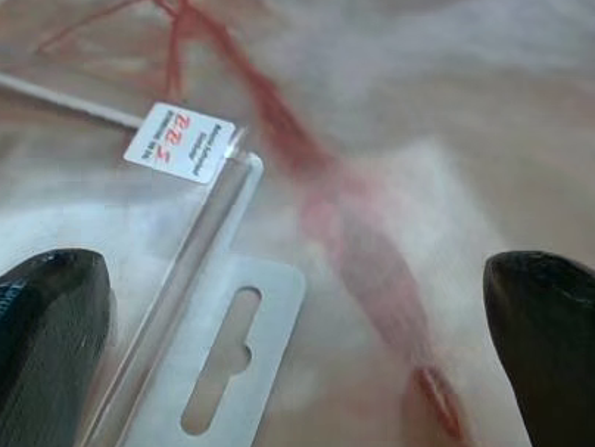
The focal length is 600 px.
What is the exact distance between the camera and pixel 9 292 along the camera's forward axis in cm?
7.3

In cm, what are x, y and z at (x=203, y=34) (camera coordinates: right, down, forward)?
(-2.9, -5.7, 18.0)

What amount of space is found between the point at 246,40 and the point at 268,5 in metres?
0.020

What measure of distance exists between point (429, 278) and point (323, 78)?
6.9 centimetres

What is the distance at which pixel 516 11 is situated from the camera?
0.201m

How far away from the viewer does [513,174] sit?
15.5 centimetres

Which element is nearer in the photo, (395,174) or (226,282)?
(226,282)

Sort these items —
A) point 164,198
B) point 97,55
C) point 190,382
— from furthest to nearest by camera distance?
point 97,55 > point 164,198 > point 190,382

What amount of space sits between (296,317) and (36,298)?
61mm

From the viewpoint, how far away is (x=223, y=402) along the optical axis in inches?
4.36

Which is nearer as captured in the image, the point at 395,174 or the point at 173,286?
the point at 173,286

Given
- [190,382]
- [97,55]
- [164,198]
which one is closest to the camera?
[190,382]

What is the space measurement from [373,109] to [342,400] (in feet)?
0.274

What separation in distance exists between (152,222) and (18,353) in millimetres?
72

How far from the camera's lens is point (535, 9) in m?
0.203

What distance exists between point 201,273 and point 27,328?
0.199 ft

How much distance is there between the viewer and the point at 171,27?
0.592ft

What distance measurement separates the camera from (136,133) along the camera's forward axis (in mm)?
151

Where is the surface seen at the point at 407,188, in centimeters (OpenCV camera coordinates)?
(2.7, -0.9, 14.9)

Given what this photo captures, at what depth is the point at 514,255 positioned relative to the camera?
0.319 feet

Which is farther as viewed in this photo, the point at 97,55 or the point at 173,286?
the point at 97,55

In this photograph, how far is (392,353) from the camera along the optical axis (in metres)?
0.121

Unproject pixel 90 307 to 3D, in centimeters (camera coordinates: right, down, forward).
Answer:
(-3.3, 1.3, 9.3)
